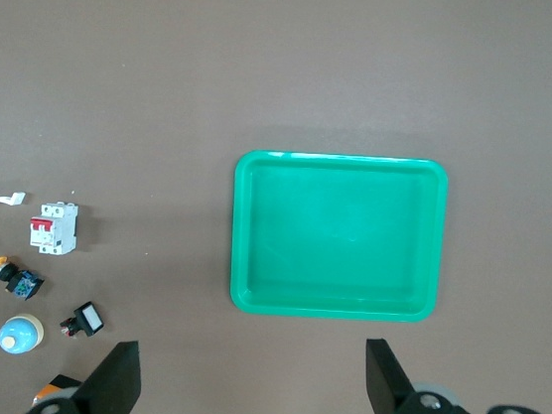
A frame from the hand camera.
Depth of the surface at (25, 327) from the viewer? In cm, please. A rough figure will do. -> about 64 centimeters
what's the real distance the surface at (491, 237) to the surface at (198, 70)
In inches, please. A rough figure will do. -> about 22 inches
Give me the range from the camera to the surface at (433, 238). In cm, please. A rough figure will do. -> about 61 centimeters
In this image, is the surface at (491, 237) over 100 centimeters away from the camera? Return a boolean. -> false
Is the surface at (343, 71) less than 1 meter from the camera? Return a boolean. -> true
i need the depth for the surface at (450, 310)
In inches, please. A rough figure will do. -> about 25 inches
